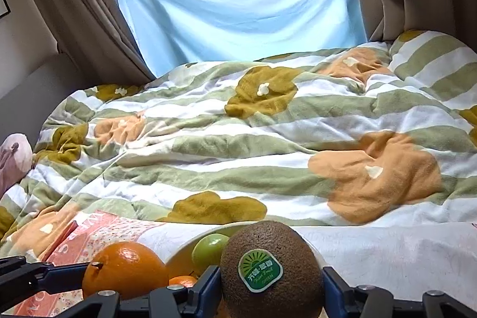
If the pink soft toy were pushed to the sticker, would it move closer to the viewer or farther from the viewer?
1. closer 2. farther
1
In image coordinates, is the pink soft toy located right or left of the sticker?
1. left 2. right
1
Is the width of the sticker under 3 cm?
1. No 2. Yes
2
So to get the small orange fruit at (128, 269) to the pink soft toy, are we moving it closer to the camera or farther from the camera?
1. closer 2. farther
2
Pretend the robot grabs the pink soft toy and brings it to the small orange fruit at (128, 269). Does the gripper carry it left or right in the frame?
1. left 2. right
2
